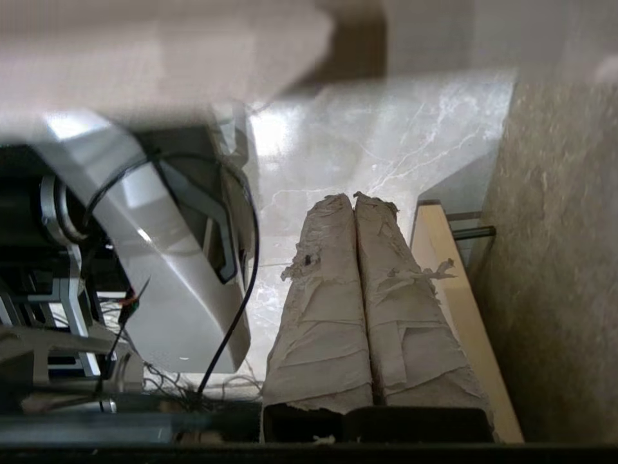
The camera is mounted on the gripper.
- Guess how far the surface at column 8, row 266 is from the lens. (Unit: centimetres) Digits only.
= 57.6
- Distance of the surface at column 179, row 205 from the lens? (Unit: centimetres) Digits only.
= 48.9
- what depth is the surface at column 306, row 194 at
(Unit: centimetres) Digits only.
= 73.6
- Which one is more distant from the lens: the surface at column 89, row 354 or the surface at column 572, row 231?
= surface at column 89, row 354
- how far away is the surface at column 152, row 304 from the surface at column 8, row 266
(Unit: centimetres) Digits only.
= 20.7
